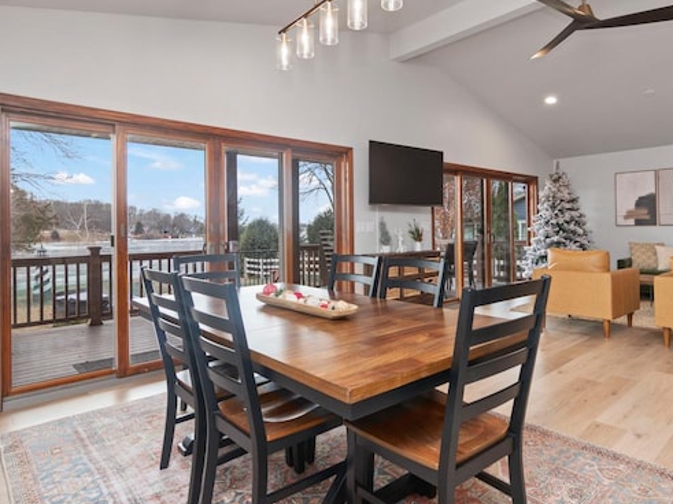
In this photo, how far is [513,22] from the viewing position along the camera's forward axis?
15.7 ft

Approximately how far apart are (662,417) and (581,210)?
6.28m

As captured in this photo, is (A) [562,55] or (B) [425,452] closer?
(B) [425,452]

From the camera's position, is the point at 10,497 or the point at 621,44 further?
the point at 621,44

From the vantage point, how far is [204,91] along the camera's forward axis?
3.88 meters

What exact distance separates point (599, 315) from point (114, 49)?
481cm

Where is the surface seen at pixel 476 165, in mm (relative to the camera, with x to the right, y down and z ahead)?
(2074, -1287, 6542)

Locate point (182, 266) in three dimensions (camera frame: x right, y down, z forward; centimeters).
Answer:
(-135, 13, 415)

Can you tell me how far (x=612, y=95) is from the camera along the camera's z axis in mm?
5857

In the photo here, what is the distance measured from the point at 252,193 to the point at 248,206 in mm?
127

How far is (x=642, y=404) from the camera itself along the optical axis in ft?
9.01

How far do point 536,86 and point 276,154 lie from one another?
3.88 meters

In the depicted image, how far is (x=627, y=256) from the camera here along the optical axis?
7464 millimetres

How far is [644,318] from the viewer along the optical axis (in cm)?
512

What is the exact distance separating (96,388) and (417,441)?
2.83 m

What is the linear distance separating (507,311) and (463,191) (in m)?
1.89

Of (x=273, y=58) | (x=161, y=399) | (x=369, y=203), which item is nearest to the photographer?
(x=161, y=399)

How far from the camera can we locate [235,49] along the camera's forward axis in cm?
405

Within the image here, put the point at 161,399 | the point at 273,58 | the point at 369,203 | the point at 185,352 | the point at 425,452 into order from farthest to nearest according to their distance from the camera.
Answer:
1. the point at 369,203
2. the point at 273,58
3. the point at 161,399
4. the point at 185,352
5. the point at 425,452

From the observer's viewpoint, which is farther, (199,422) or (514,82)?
(514,82)

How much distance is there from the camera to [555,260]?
474cm

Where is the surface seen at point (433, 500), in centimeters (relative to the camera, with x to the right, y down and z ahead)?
(41, 103, 187)

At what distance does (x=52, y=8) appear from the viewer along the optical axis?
318cm
